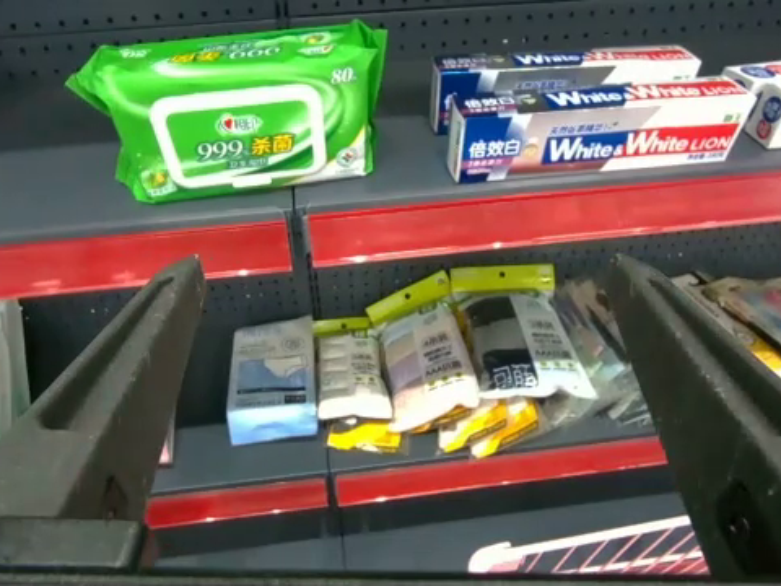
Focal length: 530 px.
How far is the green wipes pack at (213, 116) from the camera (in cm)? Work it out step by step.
Physical size ≈ 18.9 cm
Opposite edges: (114, 126), (376, 100)
Apparent size = √((376 - 114)² + (126 - 100)²) = 263 px
Depth = focal length · physical size / apparent size = 530 · 18.9 / 263 = 38.1 cm
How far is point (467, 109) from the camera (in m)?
0.413
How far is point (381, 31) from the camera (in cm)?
39.6
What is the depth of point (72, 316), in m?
0.827
